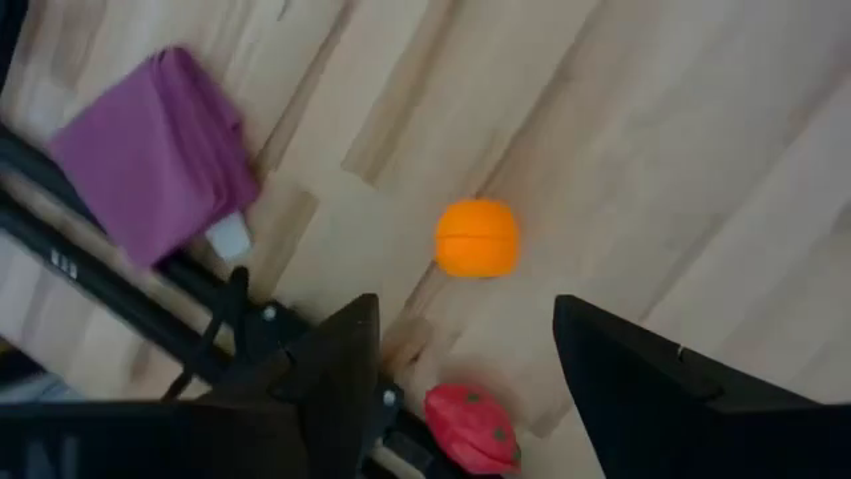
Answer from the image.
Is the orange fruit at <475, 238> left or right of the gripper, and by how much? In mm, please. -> right: 16 millimetres
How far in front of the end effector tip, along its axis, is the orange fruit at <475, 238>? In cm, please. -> ~14.0 centimetres
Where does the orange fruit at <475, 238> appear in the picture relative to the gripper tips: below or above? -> above
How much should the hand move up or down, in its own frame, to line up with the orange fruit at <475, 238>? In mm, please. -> down: 27 millimetres
